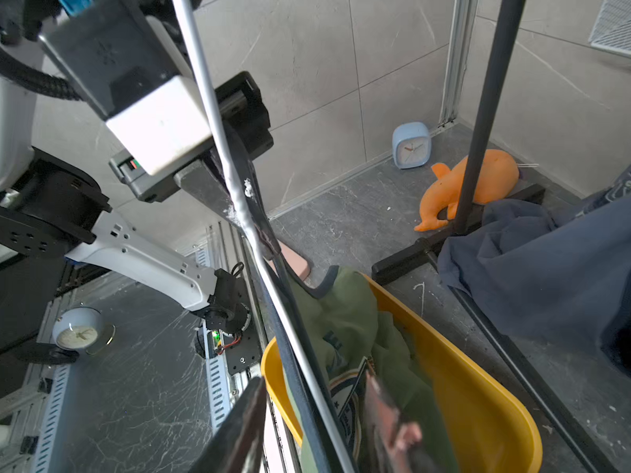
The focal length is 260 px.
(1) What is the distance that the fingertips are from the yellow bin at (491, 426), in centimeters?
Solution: My estimate: 42.5 centimeters.
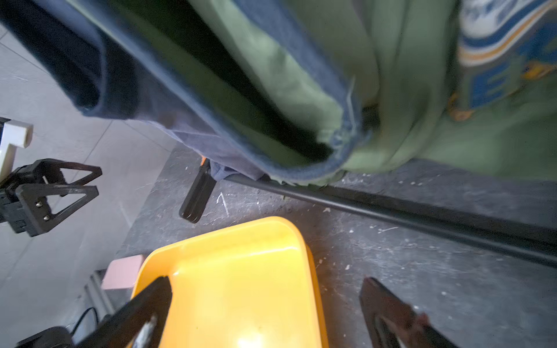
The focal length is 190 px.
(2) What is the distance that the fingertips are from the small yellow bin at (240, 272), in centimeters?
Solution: My estimate: 27.2 centimeters.
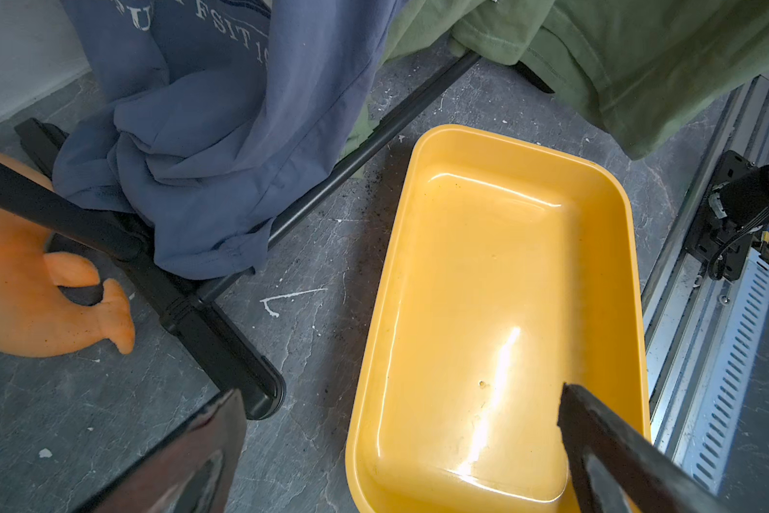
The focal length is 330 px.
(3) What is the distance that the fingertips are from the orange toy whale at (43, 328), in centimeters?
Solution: My estimate: 34.8 centimeters.
